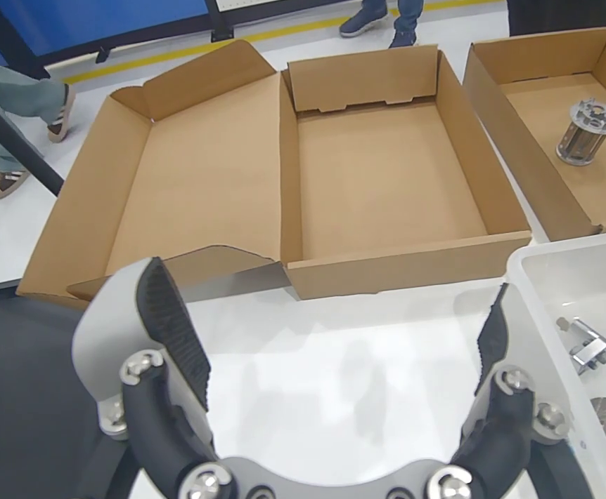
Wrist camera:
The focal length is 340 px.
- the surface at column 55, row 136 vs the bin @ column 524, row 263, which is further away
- the surface at column 55, row 136
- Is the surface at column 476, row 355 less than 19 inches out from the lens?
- yes
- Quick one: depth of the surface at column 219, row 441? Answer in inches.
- 10.9 inches
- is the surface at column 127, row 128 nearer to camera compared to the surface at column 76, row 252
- no
